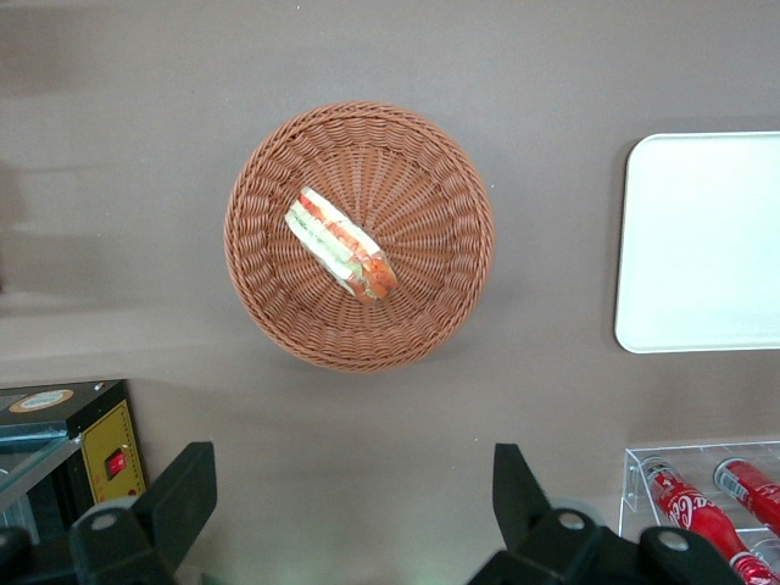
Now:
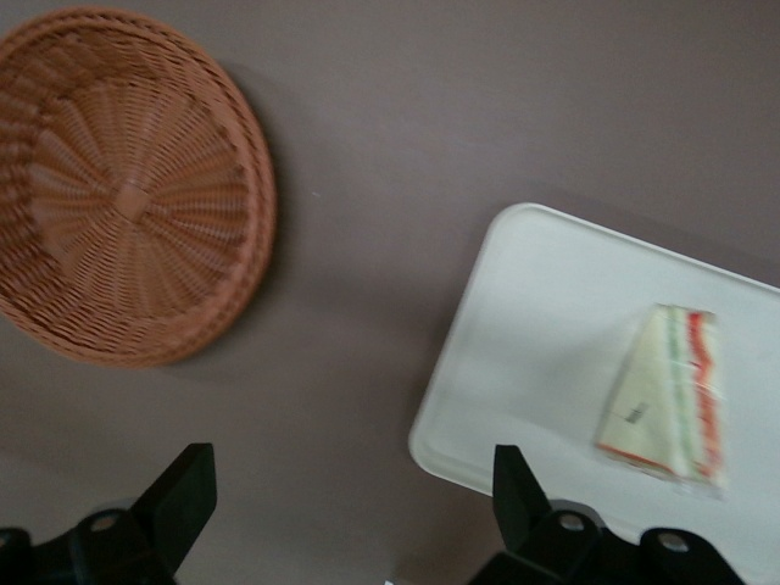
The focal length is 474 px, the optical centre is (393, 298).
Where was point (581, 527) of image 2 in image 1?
on the gripper
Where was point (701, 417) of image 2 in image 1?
out of view
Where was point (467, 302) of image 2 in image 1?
[626, 221]
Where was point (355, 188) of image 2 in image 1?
[522, 171]
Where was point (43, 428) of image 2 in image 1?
[329, 446]
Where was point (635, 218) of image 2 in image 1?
[723, 119]
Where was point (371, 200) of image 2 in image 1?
[536, 175]
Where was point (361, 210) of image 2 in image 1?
[531, 185]
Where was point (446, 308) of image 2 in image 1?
[612, 232]
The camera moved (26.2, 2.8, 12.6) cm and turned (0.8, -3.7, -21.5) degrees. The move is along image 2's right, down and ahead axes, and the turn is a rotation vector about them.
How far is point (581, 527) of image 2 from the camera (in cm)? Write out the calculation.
Same point in image 1: it moves with the camera, so can't triangulate
Estimated depth ≈ 10.1 cm
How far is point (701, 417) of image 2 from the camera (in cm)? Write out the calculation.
Same point in image 1: out of view, so can't triangulate
Estimated depth ≈ 41.3 cm
